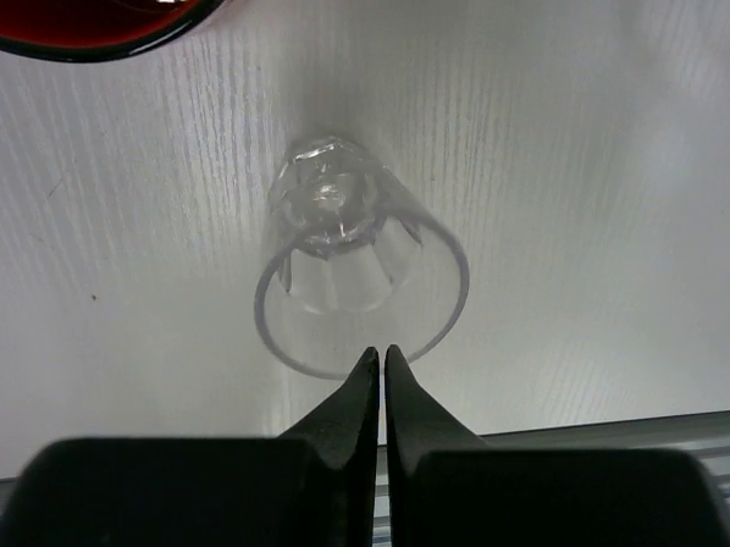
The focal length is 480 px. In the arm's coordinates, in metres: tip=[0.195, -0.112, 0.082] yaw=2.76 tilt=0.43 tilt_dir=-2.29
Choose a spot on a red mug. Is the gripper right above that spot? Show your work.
Red mug: pixel (82, 31)
Going straight down, the gripper lands at: (355, 262)
Gap right in the image ≈ -0.060 m
Gap up in the image ≈ 0.089 m
Image right, in the arm's axes = (cos(yaw), sin(yaw)) = (cos(2.76), sin(2.76)) = (-0.928, 0.372)
Image up, in the arm's axes = (-sin(yaw), cos(yaw)) = (-0.372, -0.928)
Move = gap right · image right + gap up · image up = -0.060 · (-0.928, 0.372) + 0.089 · (-0.372, -0.928) = (0.023, -0.105) m
Goal = tip + move = (0.195, -0.112) + (0.023, -0.105) = (0.218, -0.217) m
Length of the move = √(0.023² + (-0.105)²) = 0.107 m
Lined up (within 0.02 m)? 0.107 ≥ 0.02, so no
